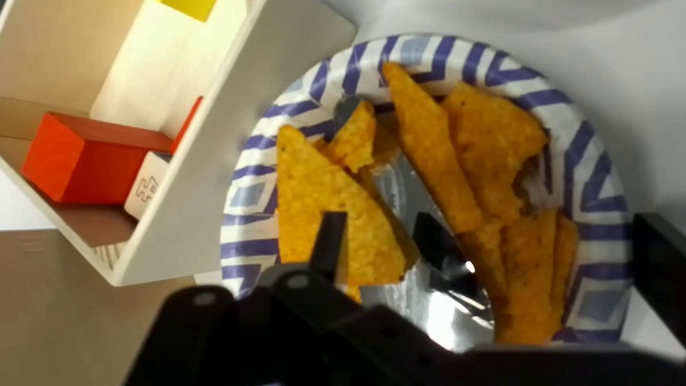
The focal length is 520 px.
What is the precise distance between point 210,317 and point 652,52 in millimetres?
170

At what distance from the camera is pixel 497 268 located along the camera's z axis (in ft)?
0.534

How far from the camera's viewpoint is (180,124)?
0.278 m

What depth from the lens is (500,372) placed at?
0.274 ft

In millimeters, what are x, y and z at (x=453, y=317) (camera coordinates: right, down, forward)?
(38, 43, 179)

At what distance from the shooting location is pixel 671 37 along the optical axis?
0.173 m

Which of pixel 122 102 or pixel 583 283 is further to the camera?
pixel 122 102

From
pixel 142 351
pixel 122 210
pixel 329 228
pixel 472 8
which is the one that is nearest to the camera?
pixel 142 351

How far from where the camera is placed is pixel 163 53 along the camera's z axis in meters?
0.285

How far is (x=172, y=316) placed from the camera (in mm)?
106

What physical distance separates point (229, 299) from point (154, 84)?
0.208m

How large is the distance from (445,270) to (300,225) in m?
0.055

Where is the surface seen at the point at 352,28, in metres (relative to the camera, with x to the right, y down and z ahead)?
(0.004, -0.072, 0.226)

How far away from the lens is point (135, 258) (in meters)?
0.207

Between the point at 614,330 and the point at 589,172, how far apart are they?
0.046 meters

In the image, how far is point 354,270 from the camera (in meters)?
0.178

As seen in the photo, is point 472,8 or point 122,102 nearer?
point 472,8

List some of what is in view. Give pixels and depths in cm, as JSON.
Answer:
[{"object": "metal spoon", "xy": [450, 317], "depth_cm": 18.0}]
